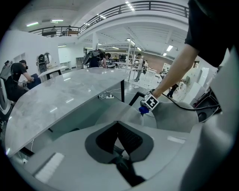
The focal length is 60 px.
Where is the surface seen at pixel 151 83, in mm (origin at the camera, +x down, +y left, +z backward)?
(-755, -2160, -3369)

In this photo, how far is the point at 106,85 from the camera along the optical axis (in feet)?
1.09

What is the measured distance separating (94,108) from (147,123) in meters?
1.03

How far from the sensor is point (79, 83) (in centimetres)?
32.2

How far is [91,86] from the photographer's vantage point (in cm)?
31.2

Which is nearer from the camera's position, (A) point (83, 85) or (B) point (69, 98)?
(B) point (69, 98)

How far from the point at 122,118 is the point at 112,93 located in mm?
1151

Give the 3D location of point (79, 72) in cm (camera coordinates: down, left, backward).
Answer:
(-25.2, 44.6, -53.6)

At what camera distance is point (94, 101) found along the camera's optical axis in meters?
1.24

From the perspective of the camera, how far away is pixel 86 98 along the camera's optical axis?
223 millimetres

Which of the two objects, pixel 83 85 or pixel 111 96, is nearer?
pixel 83 85

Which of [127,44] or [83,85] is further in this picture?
[127,44]

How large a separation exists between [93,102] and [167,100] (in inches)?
101.65

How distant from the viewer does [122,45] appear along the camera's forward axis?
223.1 cm

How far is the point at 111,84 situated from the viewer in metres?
0.35

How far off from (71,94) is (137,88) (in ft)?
6.95

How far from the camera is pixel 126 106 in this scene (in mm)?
609
